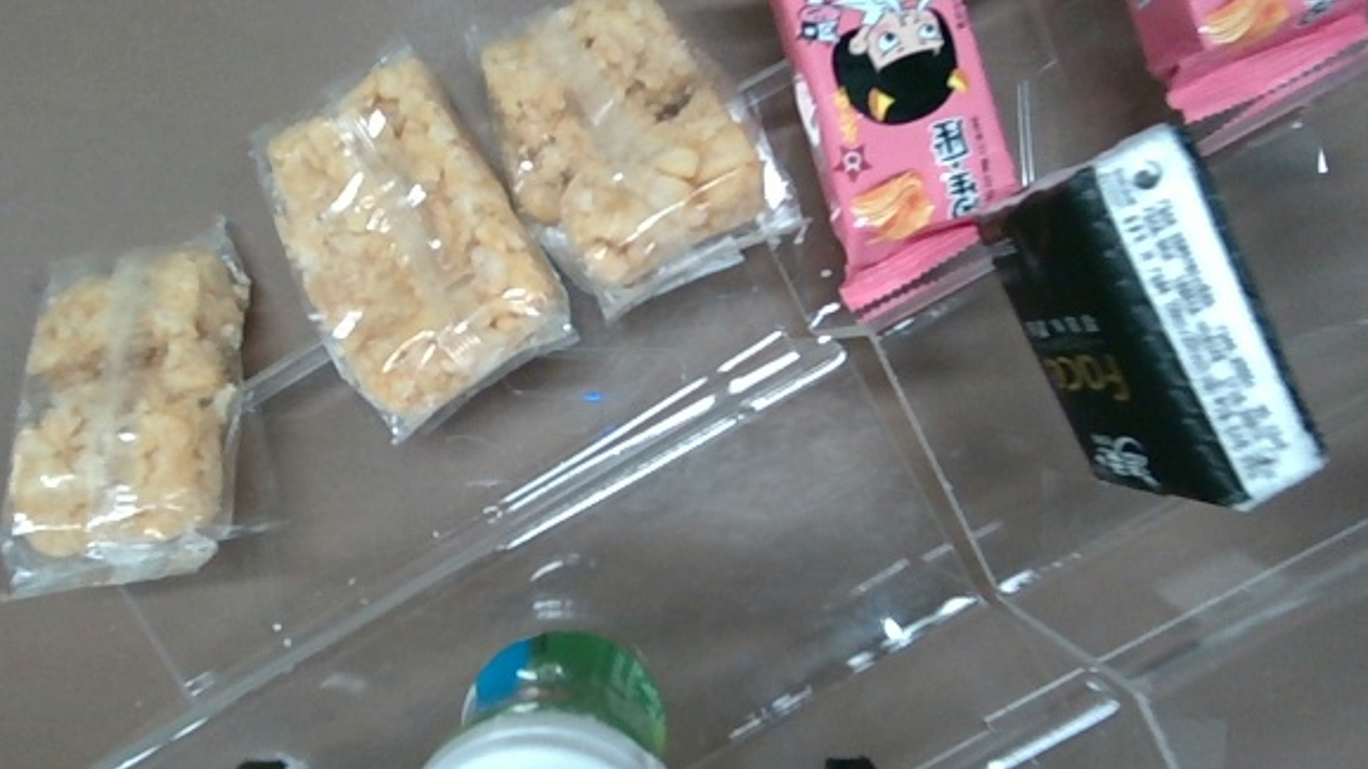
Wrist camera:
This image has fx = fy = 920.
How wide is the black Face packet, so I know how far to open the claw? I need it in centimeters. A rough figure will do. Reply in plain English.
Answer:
My estimate is 5 centimetres.
